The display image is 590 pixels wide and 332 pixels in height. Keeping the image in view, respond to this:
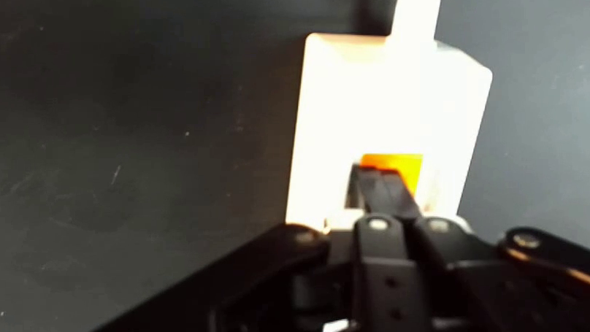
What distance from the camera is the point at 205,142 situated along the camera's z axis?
19.3 cm

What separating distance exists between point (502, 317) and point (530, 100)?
14.7 centimetres

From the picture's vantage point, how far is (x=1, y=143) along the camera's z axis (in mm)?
178

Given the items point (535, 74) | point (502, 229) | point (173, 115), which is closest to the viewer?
point (173, 115)

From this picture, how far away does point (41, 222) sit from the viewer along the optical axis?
19.4 centimetres

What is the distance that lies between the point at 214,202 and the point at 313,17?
0.079 m

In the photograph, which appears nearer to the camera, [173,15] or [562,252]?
[562,252]

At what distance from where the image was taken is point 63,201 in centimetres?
19.2

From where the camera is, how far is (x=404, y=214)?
139 mm

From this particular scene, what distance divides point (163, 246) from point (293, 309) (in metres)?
0.100

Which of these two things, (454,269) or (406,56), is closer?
(454,269)

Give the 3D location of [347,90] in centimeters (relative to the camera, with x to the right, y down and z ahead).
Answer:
(1.6, -2.3, 16.4)

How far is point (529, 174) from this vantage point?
23.3cm

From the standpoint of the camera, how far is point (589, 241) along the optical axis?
0.853 feet

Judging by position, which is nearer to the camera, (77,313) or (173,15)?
(173,15)

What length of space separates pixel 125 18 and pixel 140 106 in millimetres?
30

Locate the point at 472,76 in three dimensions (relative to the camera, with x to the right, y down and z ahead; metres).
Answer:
(0.054, -0.028, 0.164)

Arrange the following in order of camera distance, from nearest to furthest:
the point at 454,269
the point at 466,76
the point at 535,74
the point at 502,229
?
the point at 454,269 < the point at 466,76 < the point at 535,74 < the point at 502,229

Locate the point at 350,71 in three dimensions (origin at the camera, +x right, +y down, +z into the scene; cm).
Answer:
(1.7, -2.9, 16.2)

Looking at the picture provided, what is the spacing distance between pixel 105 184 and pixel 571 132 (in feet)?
0.619

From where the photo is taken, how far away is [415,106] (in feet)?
0.547

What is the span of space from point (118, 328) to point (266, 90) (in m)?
0.114

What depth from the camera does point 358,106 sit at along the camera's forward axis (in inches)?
6.54
